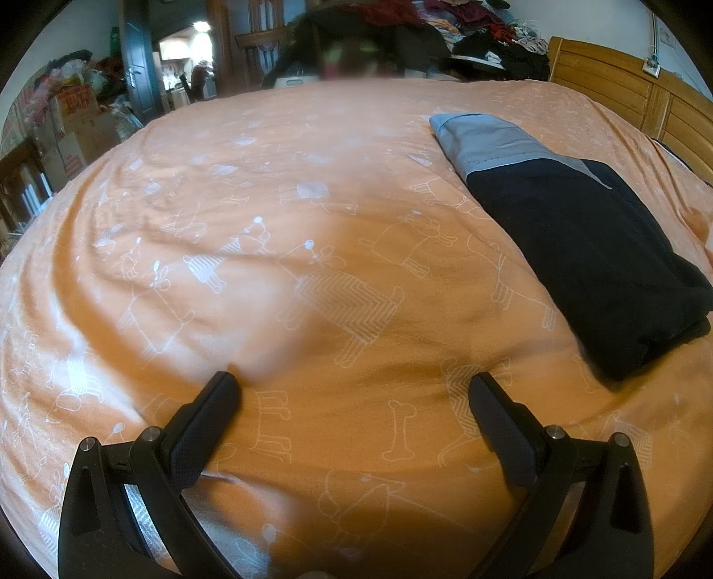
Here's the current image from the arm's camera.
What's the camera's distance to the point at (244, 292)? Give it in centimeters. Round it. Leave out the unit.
12

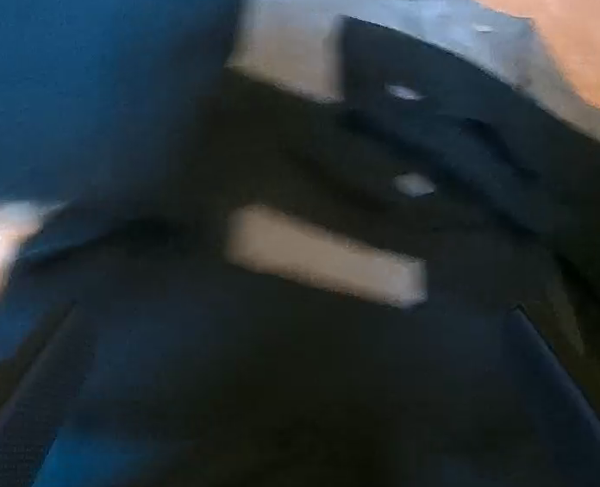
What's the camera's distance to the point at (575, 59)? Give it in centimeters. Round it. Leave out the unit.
48

